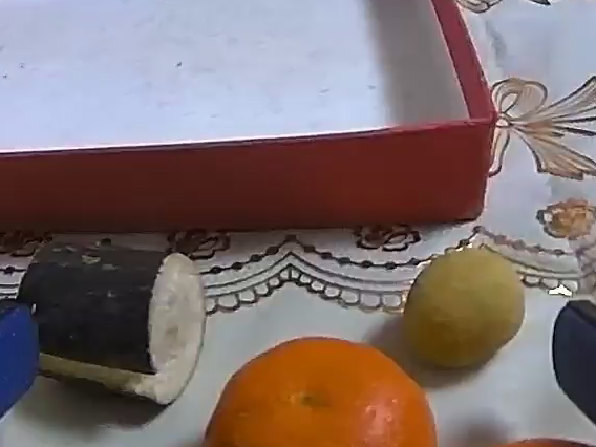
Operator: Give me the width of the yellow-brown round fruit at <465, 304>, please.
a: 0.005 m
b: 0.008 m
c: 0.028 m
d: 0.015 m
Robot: c
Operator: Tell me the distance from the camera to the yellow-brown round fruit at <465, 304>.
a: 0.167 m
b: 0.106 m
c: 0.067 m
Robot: a
